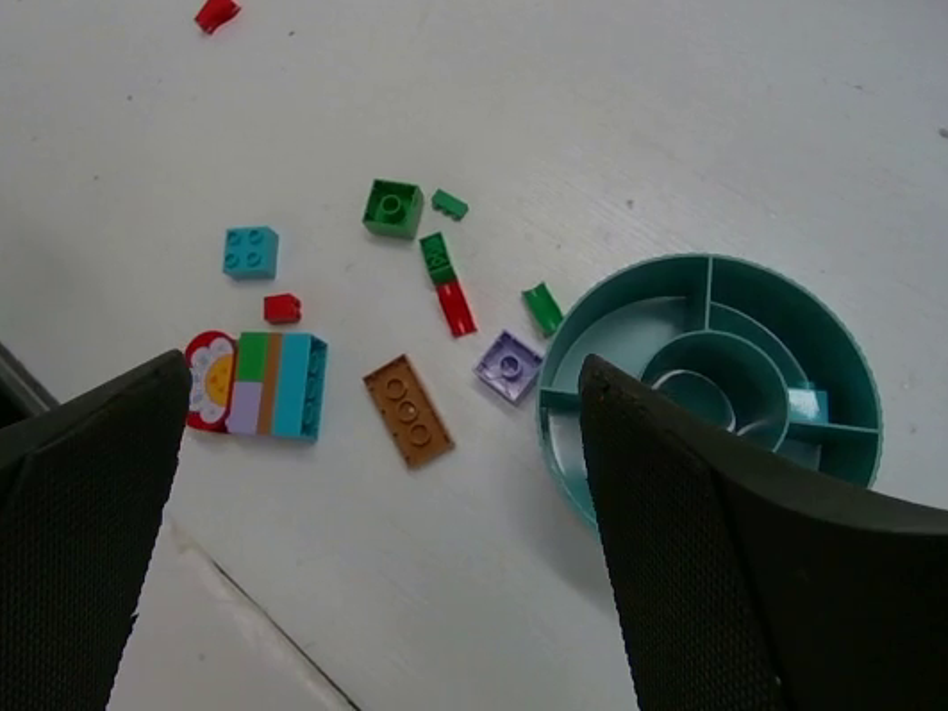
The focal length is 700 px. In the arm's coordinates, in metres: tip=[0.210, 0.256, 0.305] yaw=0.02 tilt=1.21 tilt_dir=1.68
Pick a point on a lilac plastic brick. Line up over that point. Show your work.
Lilac plastic brick: at (507, 370)
Where the gripper would land: (511, 468)
Gap right in the picture: about 0.000 m
Gap up in the picture: about 0.057 m
Picture right, in the arm's axes = (cos(yaw), sin(yaw)) = (cos(0.02), sin(0.02)) = (1.000, 0.020)
Picture up, in the arm's axes = (-sin(yaw), cos(yaw)) = (-0.020, 1.000)
Move = gap right * picture right + gap up * picture up = 0.000 * (1.000, 0.020) + 0.057 * (-0.020, 1.000) = (-0.001, 0.057) m
Target = tip + move = (0.210, 0.256) + (-0.001, 0.057) = (0.209, 0.313) m
Distance to move = sqrt((-0.001)^2 + 0.057^2) = 0.057 m
Lined up to begin with (within 0.02 m)? 0.057 >= 0.02, so no
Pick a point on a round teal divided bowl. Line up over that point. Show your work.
Round teal divided bowl: at (729, 304)
Where the gripper would land: (511, 468)
Gap right in the picture: about 0.125 m
Gap up in the picture: about 0.084 m
Picture right, in the arm's axes = (cos(yaw), sin(yaw)) = (cos(0.02), sin(0.02)) = (1.000, 0.020)
Picture up, in the arm's axes = (-sin(yaw), cos(yaw)) = (-0.020, 1.000)
Move = gap right * picture right + gap up * picture up = 0.125 * (1.000, 0.020) + 0.084 * (-0.020, 1.000) = (0.123, 0.087) m
Target = tip + move = (0.210, 0.256) + (0.123, 0.087) = (0.333, 0.343) m
Distance to move = sqrt(0.123^2 + 0.087^2) = 0.151 m
Lined up to begin with (within 0.02 m)? 0.151 >= 0.02, so no
